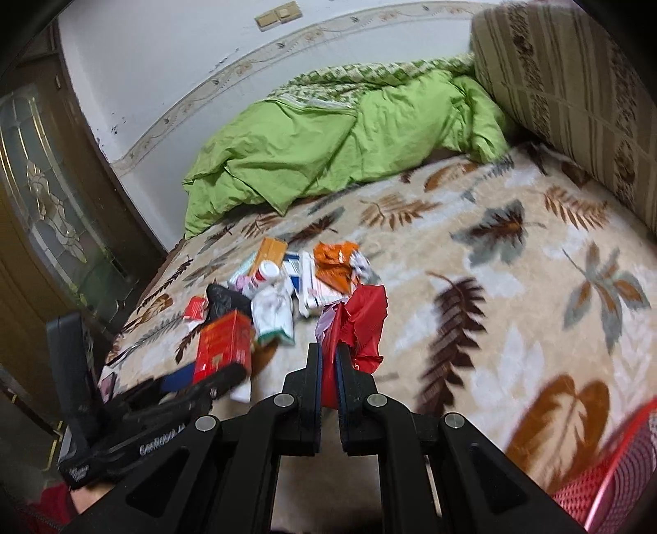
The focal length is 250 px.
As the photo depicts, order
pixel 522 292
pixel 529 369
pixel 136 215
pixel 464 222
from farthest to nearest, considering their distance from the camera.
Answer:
pixel 136 215
pixel 464 222
pixel 522 292
pixel 529 369

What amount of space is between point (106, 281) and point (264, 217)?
2.681ft

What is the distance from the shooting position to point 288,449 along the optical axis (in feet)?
0.218

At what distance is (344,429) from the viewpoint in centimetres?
7.1

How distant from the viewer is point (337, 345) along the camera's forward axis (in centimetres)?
11.9

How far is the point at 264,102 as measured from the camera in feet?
2.068

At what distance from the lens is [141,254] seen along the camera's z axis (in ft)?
3.259

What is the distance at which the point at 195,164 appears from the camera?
2.574ft

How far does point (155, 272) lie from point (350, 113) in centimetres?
110.6

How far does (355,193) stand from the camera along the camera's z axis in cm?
56.8

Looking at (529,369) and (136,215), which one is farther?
(136,215)

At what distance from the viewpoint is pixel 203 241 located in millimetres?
744

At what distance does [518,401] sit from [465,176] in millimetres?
462

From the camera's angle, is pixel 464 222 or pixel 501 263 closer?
pixel 501 263

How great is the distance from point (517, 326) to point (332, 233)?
350 mm

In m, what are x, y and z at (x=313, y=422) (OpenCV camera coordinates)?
(-0.003, 0.045, 0.072)

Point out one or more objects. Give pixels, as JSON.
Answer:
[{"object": "red wrapper", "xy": [361, 321]}]

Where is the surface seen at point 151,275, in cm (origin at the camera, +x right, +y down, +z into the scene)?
(-84.4, -4.2, 102.6)
